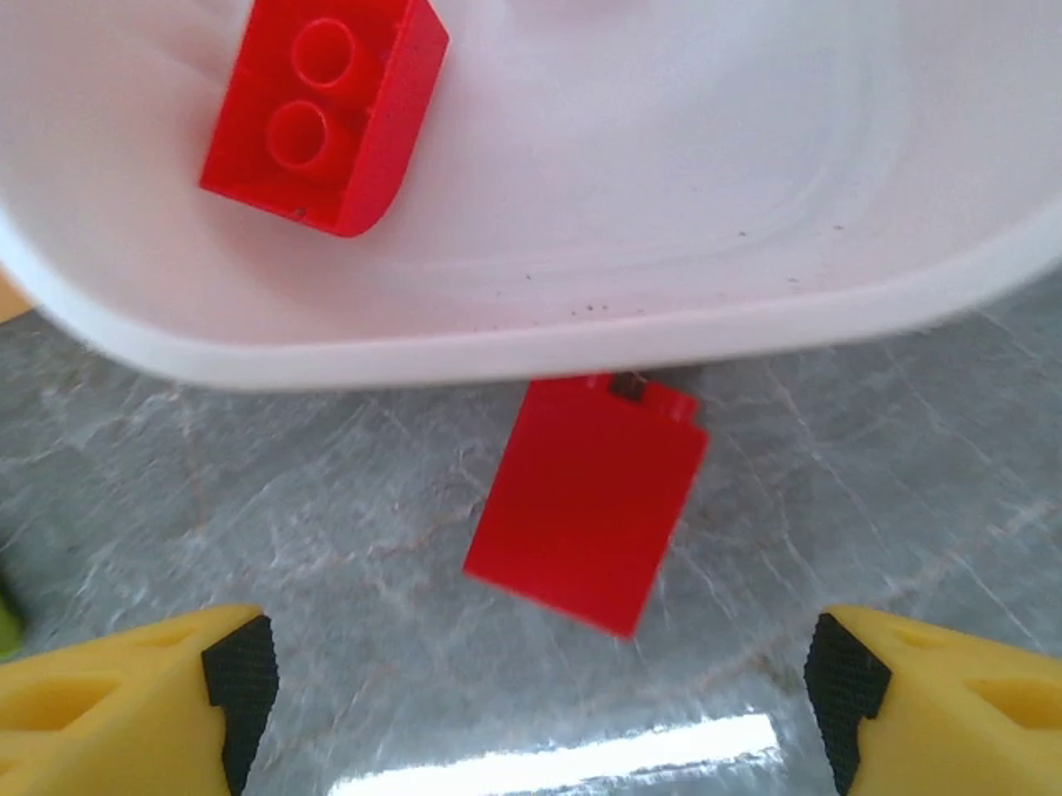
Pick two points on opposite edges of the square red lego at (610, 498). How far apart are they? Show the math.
Actual span ≈ 3.1 cm
Opposite edges: (504, 457), (673, 523)
Apparent span = √((673 - 504)² + (523 - 457)²) = 181 px
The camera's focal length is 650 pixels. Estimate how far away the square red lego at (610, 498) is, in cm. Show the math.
Distance from the camera = focal length × actual span / apparent span = 650 × 3.1 / 181 = 11.1 cm
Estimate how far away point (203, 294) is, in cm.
10.3
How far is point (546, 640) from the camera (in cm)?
14.4
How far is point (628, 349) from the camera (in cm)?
7.4
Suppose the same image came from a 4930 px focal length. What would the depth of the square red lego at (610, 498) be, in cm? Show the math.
Distance from the camera = focal length × actual span / apparent span = 4930 × 3.1 / 181 = 84.4 cm
